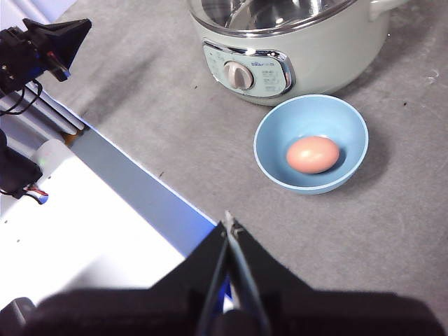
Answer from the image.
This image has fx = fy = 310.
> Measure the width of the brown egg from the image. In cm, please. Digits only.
6.1
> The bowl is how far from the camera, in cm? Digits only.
38.5
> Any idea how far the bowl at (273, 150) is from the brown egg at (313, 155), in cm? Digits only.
5.1
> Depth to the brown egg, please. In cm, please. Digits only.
35.5
